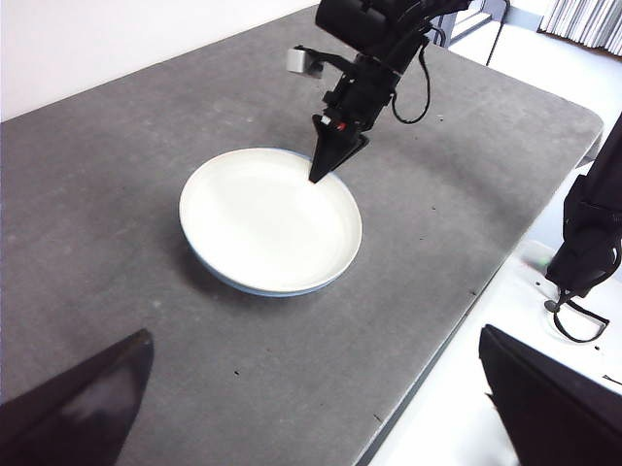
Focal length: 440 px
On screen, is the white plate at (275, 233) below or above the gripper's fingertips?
above
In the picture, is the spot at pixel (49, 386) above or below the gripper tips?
below
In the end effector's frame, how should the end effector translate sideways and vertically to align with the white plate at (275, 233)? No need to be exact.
2 inches to the left; 5 inches down
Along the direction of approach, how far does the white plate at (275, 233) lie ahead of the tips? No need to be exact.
16 inches
